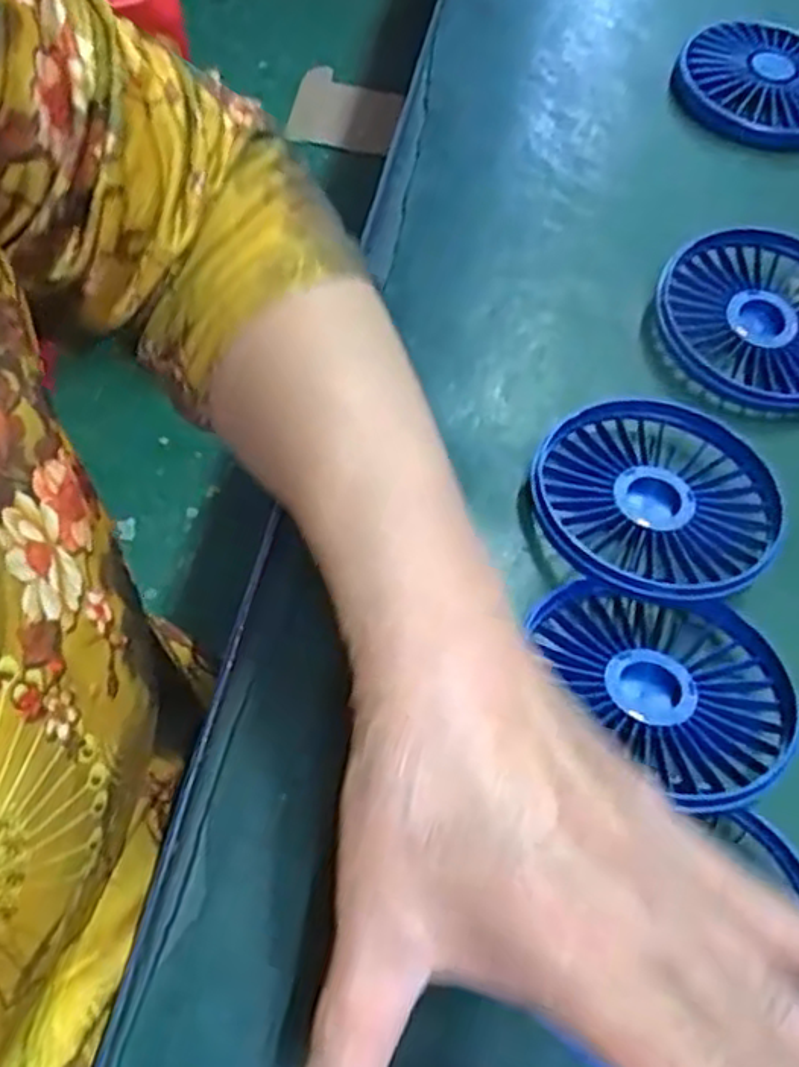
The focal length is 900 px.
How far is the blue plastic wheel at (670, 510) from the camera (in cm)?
33.2
